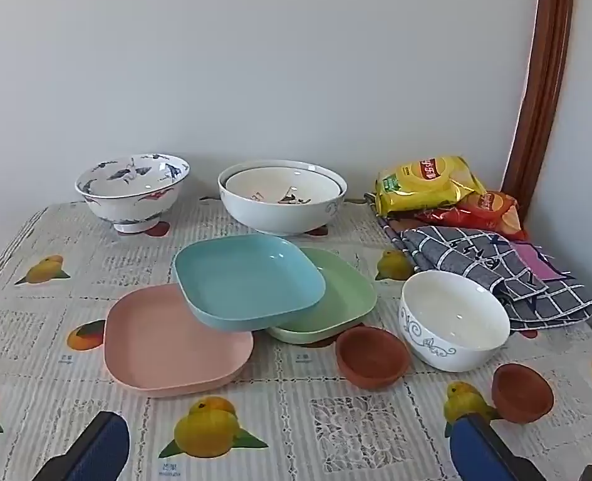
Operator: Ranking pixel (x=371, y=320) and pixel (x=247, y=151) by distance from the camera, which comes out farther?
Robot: That's pixel (x=247, y=151).
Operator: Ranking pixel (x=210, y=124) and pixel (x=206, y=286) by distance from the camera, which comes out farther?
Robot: That's pixel (x=210, y=124).
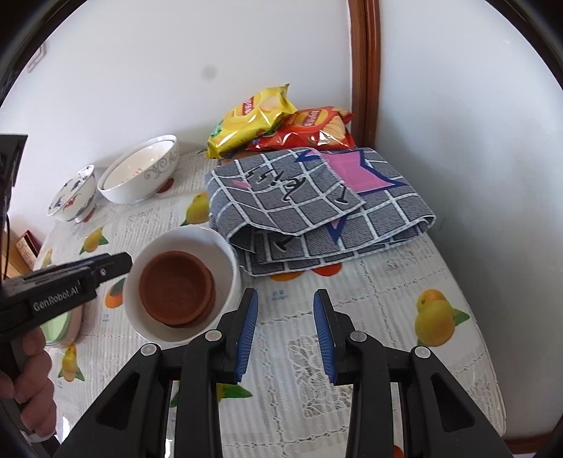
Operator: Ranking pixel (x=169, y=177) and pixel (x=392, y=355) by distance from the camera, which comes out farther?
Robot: That's pixel (x=169, y=177).
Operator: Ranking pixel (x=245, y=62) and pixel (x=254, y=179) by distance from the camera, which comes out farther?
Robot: That's pixel (x=245, y=62).
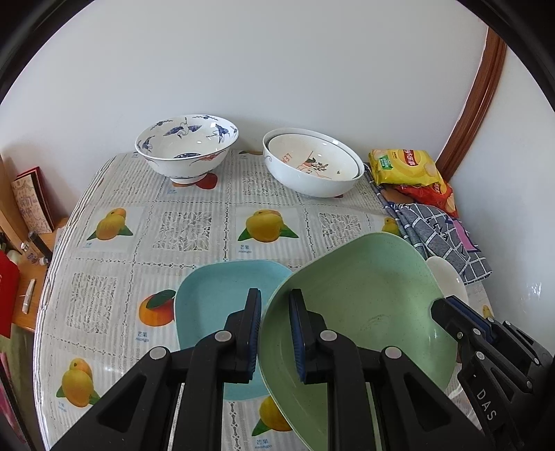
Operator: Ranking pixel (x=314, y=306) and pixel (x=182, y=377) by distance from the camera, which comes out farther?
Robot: That's pixel (x=314, y=306).
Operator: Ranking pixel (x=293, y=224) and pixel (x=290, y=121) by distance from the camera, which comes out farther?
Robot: That's pixel (x=290, y=121).
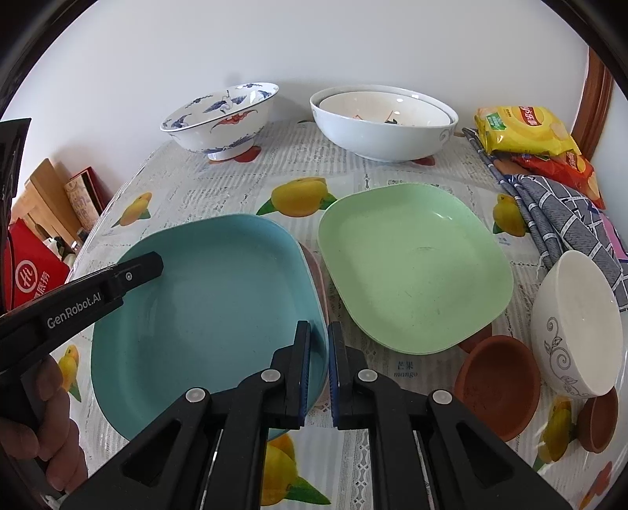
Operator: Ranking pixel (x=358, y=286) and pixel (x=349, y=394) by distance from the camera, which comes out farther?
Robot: That's pixel (x=358, y=286).
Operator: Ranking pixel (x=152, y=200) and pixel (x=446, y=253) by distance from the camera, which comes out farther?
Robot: That's pixel (x=152, y=200).
